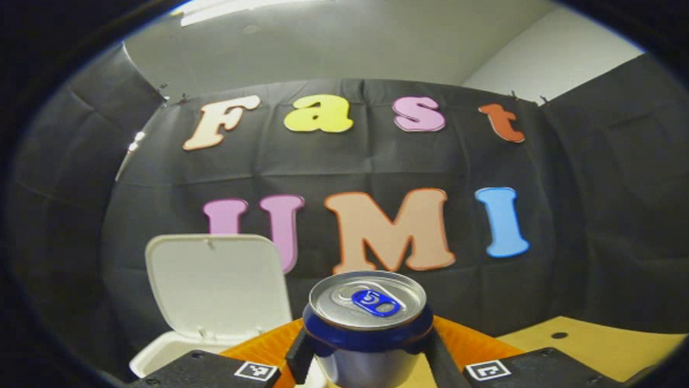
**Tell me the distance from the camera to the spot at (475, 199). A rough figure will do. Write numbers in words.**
six hundred forty-four millimetres

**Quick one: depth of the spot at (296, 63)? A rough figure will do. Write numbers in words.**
one thousand six hundred sixty-nine millimetres

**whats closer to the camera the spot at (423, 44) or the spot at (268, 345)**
the spot at (268, 345)

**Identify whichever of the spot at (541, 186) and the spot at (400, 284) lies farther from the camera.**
the spot at (541, 186)

